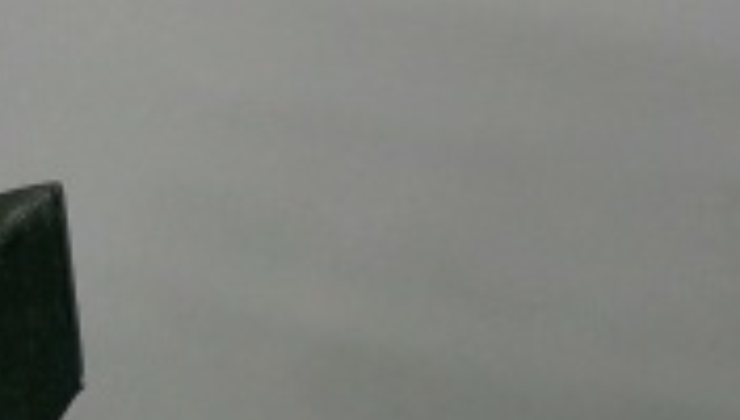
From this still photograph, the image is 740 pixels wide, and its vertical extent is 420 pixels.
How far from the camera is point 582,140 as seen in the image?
0.15 meters

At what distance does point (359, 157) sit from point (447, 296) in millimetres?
29

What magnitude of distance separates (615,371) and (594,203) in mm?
28

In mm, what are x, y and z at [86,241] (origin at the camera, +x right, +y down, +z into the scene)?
(-44, 5, 144)

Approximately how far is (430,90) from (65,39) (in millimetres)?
68

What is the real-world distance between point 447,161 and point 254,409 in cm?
4.9

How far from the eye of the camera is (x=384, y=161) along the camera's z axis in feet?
0.49

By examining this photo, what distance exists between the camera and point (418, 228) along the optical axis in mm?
141

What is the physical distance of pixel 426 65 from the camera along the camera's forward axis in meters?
0.16

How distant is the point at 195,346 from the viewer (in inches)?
5.26

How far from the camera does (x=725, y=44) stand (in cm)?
15.7

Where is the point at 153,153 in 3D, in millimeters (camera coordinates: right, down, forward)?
(-36, -9, 152)

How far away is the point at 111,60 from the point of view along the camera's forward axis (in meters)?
0.16

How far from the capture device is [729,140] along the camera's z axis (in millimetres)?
146

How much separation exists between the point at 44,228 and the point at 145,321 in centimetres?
5.1

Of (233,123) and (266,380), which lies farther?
(233,123)

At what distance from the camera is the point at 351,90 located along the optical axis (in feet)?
0.51

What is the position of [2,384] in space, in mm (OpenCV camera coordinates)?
(-31, 15, 80)

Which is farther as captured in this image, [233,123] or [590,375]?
[233,123]

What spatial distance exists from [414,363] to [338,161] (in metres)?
0.04
